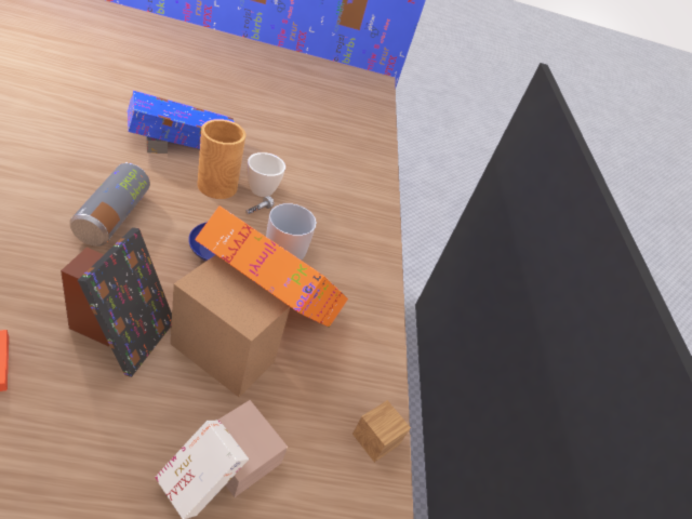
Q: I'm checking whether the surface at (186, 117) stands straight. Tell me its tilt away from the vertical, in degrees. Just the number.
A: 77
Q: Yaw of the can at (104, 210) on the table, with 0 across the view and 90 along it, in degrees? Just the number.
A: 79
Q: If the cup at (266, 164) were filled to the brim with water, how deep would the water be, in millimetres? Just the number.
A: 47
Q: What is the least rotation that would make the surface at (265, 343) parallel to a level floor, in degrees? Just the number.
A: 90
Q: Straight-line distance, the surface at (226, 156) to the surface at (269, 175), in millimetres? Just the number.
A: 76
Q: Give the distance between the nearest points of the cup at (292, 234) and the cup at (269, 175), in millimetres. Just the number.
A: 76
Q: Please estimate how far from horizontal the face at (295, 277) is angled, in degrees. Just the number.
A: 41
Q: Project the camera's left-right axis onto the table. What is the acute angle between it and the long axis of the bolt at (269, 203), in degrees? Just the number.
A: 49
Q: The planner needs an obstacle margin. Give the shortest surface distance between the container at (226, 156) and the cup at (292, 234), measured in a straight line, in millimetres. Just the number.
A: 101
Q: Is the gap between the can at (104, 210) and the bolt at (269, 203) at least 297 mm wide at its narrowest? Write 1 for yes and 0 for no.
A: 0
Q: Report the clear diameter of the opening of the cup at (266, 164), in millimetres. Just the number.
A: 55
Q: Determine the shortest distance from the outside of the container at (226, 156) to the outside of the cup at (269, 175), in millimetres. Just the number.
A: 10
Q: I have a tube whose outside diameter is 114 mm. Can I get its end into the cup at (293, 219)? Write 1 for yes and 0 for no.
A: 0
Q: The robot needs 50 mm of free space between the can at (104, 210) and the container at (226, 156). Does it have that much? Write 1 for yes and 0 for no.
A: 1
